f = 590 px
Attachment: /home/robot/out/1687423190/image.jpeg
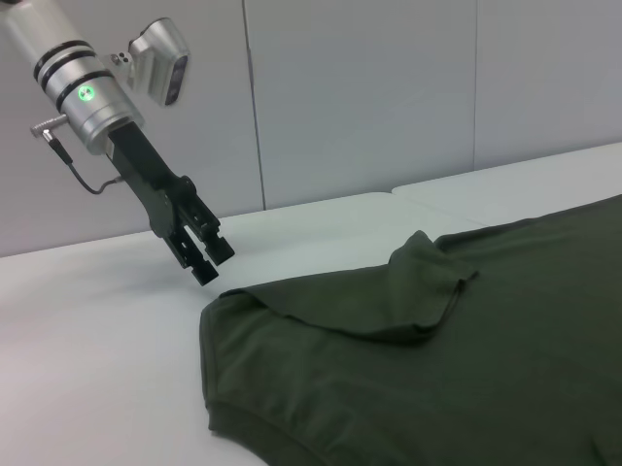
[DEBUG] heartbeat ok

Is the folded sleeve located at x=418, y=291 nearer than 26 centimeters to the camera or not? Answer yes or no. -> no
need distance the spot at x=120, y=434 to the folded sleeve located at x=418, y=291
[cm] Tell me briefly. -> Best guess: 27.4 centimeters.
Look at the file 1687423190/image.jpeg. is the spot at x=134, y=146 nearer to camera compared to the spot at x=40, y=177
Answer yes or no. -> yes
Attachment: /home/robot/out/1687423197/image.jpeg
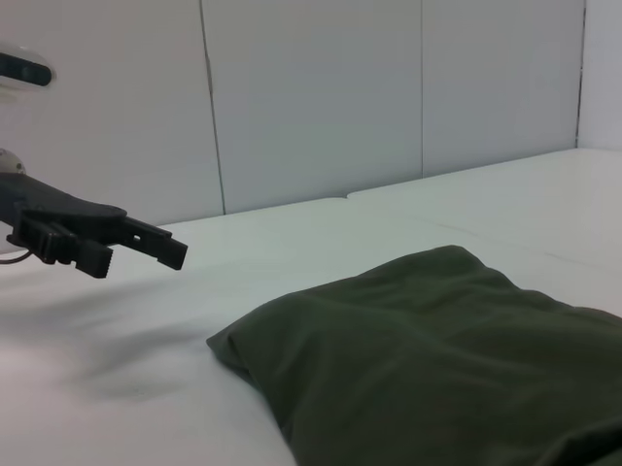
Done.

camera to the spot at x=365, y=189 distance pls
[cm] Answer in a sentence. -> Its depth is about 103.9 centimeters.
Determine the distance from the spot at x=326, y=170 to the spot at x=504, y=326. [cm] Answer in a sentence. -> I get 61.1 centimeters.
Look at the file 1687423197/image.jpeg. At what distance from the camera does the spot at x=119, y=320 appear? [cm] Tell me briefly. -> Estimated at 54.2 centimeters.
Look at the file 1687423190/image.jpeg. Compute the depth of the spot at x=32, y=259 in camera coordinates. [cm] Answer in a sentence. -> It's 74.8 centimeters away.
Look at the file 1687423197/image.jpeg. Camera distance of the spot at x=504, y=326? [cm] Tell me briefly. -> Maybe 42.0 centimeters.
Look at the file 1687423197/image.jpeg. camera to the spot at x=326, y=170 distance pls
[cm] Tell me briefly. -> Roughly 99.3 centimeters.
